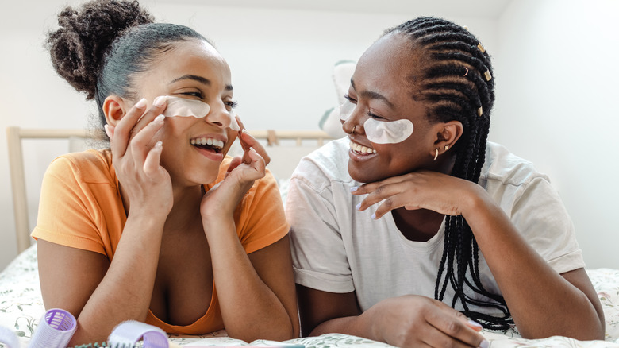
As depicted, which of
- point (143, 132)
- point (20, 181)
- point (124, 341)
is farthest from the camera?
point (20, 181)

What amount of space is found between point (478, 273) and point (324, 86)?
2007 mm

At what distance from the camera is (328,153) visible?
136 cm

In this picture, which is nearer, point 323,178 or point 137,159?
point 137,159

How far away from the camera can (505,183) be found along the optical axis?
1234 mm

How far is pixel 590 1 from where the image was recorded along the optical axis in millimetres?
2537

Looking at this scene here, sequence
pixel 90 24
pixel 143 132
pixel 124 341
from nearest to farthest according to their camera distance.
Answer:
1. pixel 124 341
2. pixel 143 132
3. pixel 90 24

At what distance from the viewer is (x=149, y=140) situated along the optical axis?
40.9 inches

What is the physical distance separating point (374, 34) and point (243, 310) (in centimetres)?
240

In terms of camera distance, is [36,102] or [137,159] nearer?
[137,159]

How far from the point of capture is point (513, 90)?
3217 millimetres

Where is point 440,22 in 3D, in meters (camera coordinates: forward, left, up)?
(1.19, -0.29, 0.33)

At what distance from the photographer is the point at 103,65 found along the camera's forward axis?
122 cm

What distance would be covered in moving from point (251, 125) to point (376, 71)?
195 centimetres

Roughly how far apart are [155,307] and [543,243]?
0.84m

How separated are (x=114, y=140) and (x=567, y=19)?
2437 mm

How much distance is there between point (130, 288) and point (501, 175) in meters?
0.83

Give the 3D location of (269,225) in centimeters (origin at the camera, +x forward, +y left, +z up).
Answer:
(121, 9, -11)

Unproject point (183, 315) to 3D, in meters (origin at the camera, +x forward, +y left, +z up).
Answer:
(1.19, 0.28, -0.31)

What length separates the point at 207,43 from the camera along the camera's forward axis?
1202 millimetres

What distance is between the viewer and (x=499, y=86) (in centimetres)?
335

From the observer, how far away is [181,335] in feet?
3.87

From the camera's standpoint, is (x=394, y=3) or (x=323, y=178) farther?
(x=394, y=3)
